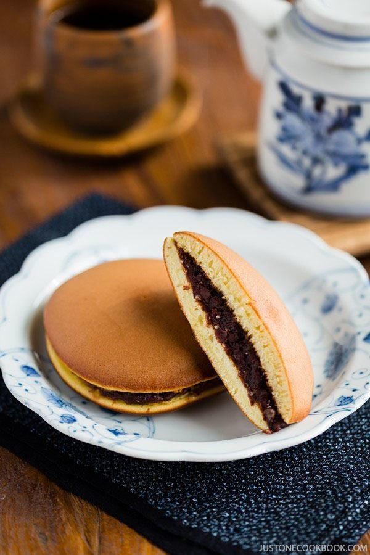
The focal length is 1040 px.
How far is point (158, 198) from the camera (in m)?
0.63
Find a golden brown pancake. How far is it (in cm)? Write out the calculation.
Pixel: (241, 330)
Endpoints: (182, 232), (298, 420)
Apparent size = √((298 − 182)² + (420 − 232)²) = 221 px
True size ≈ 9.4 cm
Depth = focal length × true size / apparent size = 1040 × 9.4 / 221 = 44.2 cm
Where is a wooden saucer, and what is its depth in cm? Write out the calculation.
Pixel: (105, 145)
Endpoints: (14, 125), (195, 119)
Apparent size = √((195 − 14)² + (125 − 119)²) = 181 px
True size ≈ 11.8 cm
Depth = focal length × true size / apparent size = 1040 × 11.8 / 181 = 67.8 cm
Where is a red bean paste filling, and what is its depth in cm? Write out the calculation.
Pixel: (233, 340)
Endpoints: (179, 247), (280, 428)
Apparent size = √((280 − 179)² + (428 − 247)²) = 207 px
True size ≈ 8.8 cm
Depth = focal length × true size / apparent size = 1040 × 8.8 / 207 = 44.2 cm
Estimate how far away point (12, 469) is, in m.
0.44
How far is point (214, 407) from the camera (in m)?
0.46
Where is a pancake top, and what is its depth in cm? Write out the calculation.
Pixel: (125, 329)
Endpoints: (55, 292), (214, 376)
Apparent size = √((214 − 55)² + (376 − 292)²) = 180 px
True size ≈ 7.9 cm
Depth = focal length × true size / apparent size = 1040 × 7.9 / 180 = 45.6 cm
